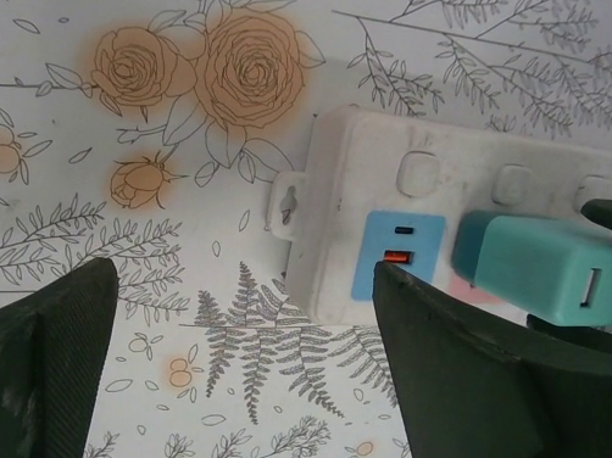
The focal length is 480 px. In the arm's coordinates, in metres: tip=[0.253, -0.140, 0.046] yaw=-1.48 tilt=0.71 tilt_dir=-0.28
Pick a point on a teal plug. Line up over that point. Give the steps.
Teal plug: at (562, 269)
Spot straight below the gripper: (214, 237)
Error right in the image: about 0.086 m
Error up in the image: about 0.004 m
Image right, in the arm's axes = (cos(yaw), sin(yaw)) = (cos(-1.48), sin(-1.48)) = (0.091, -0.996)
Image up, in the arm's axes = (-sin(yaw), cos(yaw)) = (0.996, 0.091)
Move = error right * image right + error up * image up = 0.086 * (0.091, -0.996) + 0.004 * (0.996, 0.091) = (0.012, -0.085) m
New position = tip + move = (0.253, -0.140) + (0.012, -0.085) = (0.265, -0.225) m
Distance to move = sqrt(0.012^2 + (-0.085)^2) = 0.086 m
Lined up before the move (within 0.02 m)? 0.086 >= 0.02, so no
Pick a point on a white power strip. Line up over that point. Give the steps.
White power strip: at (396, 168)
Spot straight below the gripper: (214, 237)
Error right in the image: about 0.057 m
Error up in the image: about 0.029 m
Image right, in the arm's axes = (cos(yaw), sin(yaw)) = (cos(-1.48), sin(-1.48)) = (0.091, -0.996)
Image up, in the arm's axes = (-sin(yaw), cos(yaw)) = (0.996, 0.091)
Move = error right * image right + error up * image up = 0.057 * (0.091, -0.996) + 0.029 * (0.996, 0.091) = (0.034, -0.054) m
New position = tip + move = (0.253, -0.140) + (0.034, -0.054) = (0.287, -0.194) m
Distance to move = sqrt(0.034^2 + (-0.054)^2) = 0.064 m
Lined up before the move (within 0.02 m)? 0.064 >= 0.02, so no
